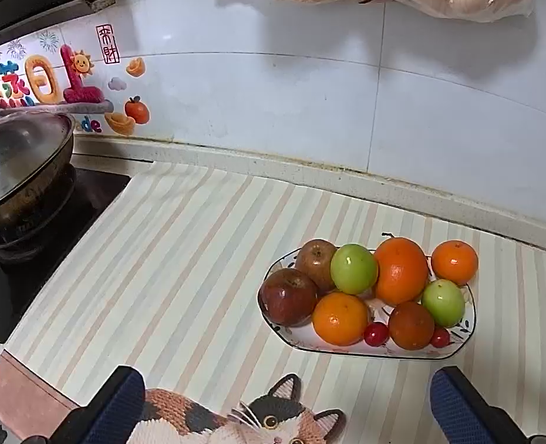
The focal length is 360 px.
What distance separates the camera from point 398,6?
375 millimetres

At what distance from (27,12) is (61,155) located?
0.928 ft

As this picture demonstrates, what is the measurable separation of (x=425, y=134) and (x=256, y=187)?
30.2 centimetres

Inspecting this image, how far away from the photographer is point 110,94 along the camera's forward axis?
25.50 inches

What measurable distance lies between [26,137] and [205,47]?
13.61 inches

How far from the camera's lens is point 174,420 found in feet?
1.166

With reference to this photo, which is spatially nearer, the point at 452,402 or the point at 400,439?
the point at 452,402

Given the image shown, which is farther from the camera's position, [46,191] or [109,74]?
[109,74]

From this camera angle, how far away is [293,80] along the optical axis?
0.508m

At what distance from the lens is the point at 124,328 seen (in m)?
0.446

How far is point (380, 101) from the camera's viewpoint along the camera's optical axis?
481mm

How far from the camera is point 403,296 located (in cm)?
39.8

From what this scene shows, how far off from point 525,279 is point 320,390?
1.212ft

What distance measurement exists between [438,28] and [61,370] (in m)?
0.664

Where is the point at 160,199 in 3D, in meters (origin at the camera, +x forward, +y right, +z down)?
(0.630, -0.203, -0.044)

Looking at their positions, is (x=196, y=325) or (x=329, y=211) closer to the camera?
(x=196, y=325)

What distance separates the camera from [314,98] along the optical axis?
0.518m

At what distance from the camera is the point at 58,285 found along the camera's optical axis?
1.652 ft

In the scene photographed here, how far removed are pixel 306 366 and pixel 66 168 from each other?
1.757 feet

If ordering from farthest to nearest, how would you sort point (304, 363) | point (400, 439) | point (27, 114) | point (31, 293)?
point (27, 114) > point (31, 293) > point (304, 363) > point (400, 439)

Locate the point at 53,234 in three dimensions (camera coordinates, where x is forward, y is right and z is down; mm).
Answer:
(576, -404, 11)

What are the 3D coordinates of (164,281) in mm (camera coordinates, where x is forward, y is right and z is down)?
(500, -157, 84)

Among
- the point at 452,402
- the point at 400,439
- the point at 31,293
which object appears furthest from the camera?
the point at 31,293
